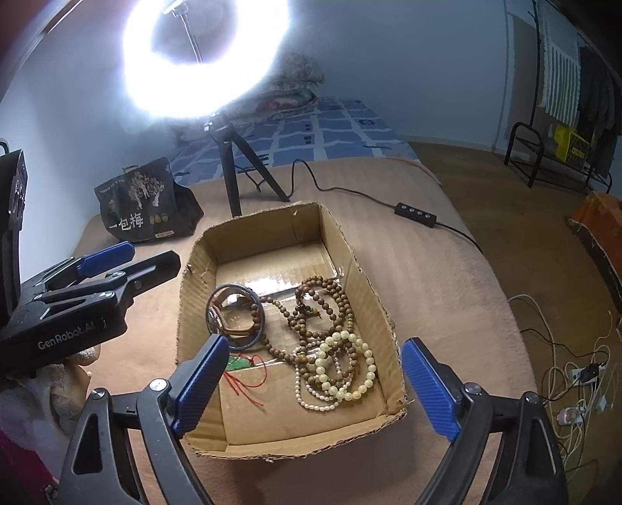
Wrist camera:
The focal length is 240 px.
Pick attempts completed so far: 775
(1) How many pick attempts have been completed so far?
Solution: So far, 775 pick attempts have been completed.
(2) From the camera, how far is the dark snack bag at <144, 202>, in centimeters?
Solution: 35.5
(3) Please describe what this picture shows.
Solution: Black grippers with blue pads are near an open box of beaded jewelry on a covered table, with a bright ring light, a dark bag and a bed behind it.
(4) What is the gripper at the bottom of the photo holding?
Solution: Nothing, its jaws are open
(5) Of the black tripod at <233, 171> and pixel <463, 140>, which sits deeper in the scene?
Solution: pixel <463, 140>
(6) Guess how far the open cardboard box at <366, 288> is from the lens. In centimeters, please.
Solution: 21.4
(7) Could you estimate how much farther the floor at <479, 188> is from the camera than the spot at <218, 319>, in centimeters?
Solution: 76.1
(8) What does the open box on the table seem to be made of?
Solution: It seems to be made of brown cardboard.
